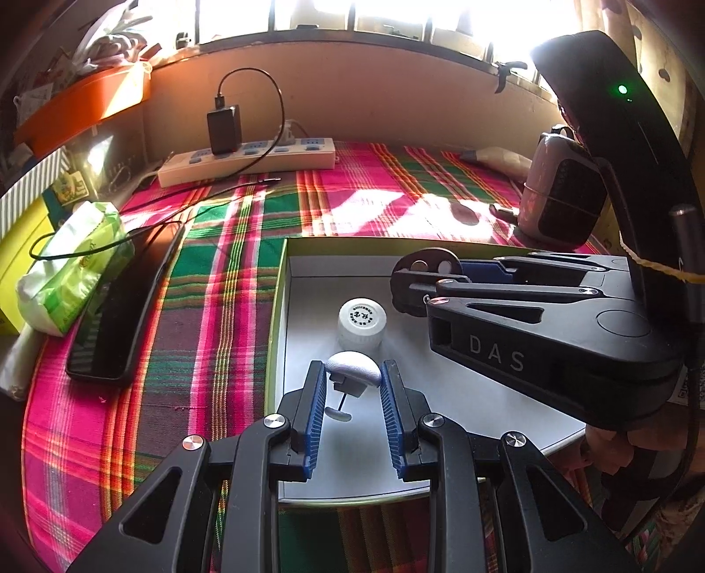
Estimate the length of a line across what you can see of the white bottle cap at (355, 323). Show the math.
True span ≈ 2.5 cm
Endpoints: (338, 322), (384, 327)
Apparent span = √((384 - 338)² + (327 - 322)²) = 46 px
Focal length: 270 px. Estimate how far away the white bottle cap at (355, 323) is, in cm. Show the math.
Depth = focal length · true span / apparent span = 270 · 2.5 / 46 = 14.7 cm
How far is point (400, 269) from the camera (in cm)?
15.7
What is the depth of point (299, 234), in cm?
22.3
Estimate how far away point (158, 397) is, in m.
0.12
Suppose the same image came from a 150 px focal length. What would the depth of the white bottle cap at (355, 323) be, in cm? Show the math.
Depth = focal length · true span / apparent span = 150 · 2.5 / 46 = 8.2 cm
